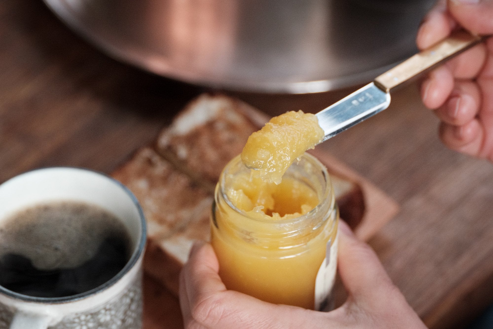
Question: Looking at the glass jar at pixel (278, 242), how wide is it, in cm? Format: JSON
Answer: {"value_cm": 7}

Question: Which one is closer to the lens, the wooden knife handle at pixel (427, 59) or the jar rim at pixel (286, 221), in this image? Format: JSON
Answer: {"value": "jar rim"}

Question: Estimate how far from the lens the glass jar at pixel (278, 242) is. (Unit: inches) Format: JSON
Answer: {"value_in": 15}

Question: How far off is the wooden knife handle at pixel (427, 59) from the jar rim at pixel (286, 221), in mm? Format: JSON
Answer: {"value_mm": 149}

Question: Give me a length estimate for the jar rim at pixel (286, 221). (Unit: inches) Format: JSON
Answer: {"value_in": 2}

